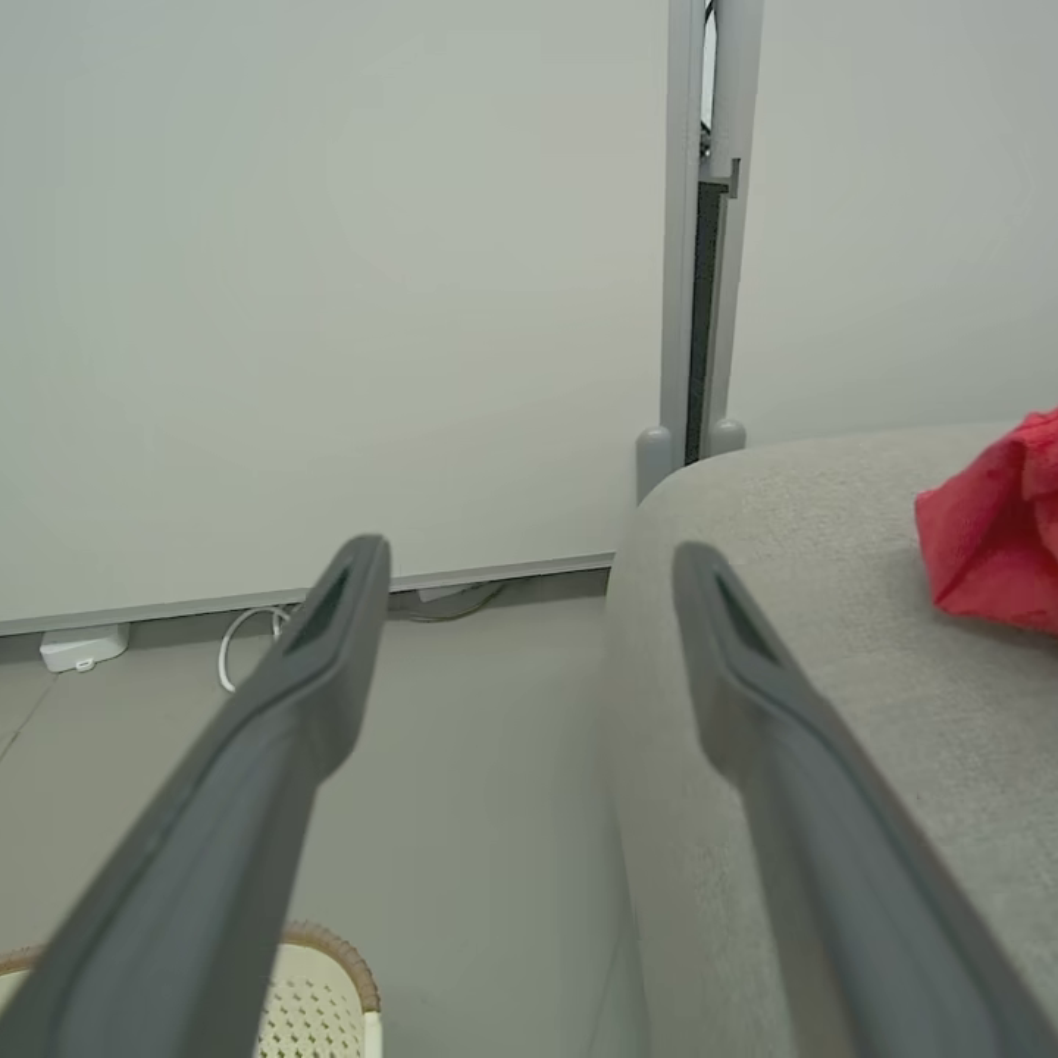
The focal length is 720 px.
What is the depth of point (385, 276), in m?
0.662
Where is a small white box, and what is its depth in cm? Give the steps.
Location: (74, 648)
Edges: (42, 654), (126, 644)
Size in the image = sqrt((126 - 42)^2 + (654 - 644)^2) = 85 px
Physical size: about 9.7 cm
Depth = focal length * physical size / size in the image = 720 * 9.7 / 85 = 82.2 cm
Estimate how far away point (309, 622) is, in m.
0.091
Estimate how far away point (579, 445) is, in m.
0.776
